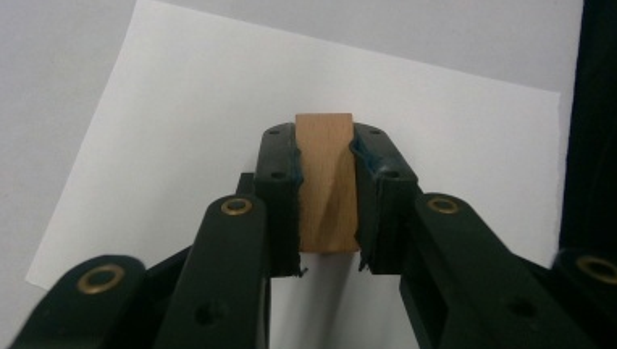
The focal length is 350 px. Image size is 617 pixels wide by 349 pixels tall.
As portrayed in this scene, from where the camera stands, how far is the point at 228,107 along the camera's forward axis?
0.116 metres

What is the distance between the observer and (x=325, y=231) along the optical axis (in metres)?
0.096

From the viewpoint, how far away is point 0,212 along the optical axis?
0.107m

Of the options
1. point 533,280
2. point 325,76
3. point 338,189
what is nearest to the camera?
point 533,280

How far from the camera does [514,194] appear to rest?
0.111 meters

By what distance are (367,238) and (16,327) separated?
0.104 meters

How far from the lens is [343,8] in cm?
12.6

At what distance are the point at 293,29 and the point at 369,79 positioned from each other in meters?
0.032

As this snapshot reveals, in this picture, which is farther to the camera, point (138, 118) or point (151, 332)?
point (138, 118)

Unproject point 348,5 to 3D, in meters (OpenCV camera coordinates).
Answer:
(0.014, -0.061, 0.126)

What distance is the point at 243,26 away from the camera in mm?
124

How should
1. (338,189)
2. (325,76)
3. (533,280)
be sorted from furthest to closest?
(325,76)
(338,189)
(533,280)

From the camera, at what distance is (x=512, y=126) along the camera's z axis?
116 mm

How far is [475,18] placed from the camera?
12.6 centimetres

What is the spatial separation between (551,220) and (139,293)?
11.6 centimetres

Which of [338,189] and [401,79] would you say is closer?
[338,189]

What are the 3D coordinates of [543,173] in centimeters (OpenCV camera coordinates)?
(7.5, 0.0, 11.2)

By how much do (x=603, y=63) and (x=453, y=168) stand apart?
0.067 m

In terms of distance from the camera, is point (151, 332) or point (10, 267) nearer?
point (151, 332)

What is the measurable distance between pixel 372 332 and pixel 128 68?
4.58 inches

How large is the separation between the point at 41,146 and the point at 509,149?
0.502ft

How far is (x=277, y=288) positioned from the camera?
10.3 centimetres

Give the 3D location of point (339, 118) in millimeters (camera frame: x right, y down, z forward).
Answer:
(9, -16, 102)
